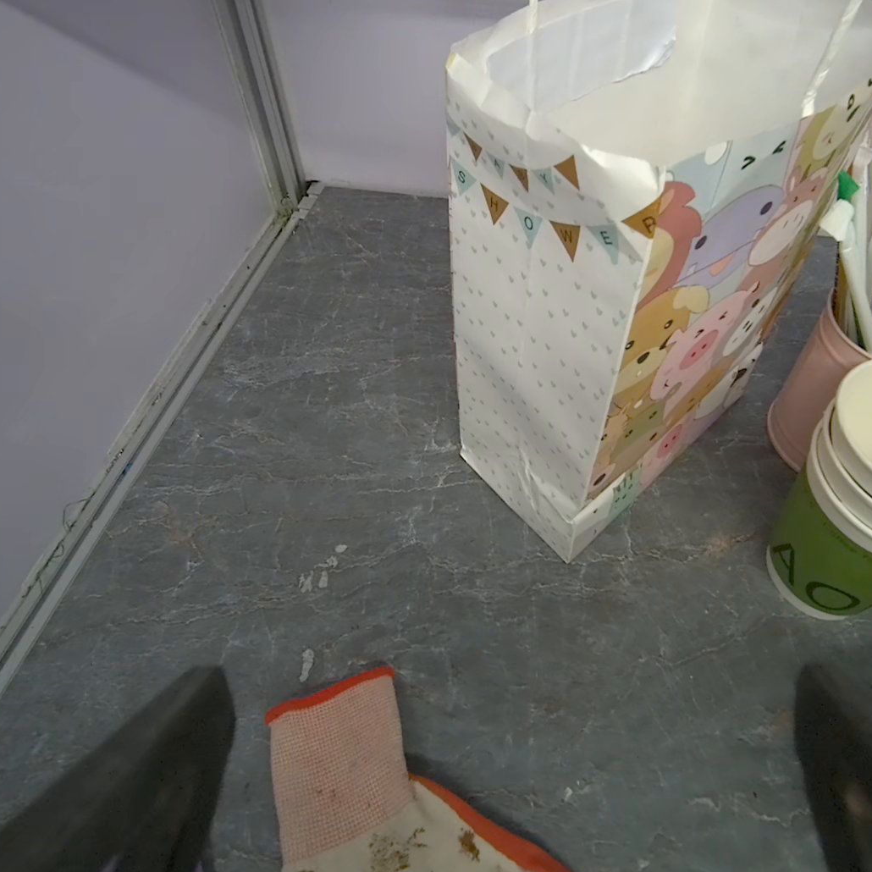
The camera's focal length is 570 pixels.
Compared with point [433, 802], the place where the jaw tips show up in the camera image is higher.
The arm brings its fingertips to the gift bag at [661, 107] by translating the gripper 11 centimeters right, 7 centimeters up and 34 centimeters forward.
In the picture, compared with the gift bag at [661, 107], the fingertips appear lower.
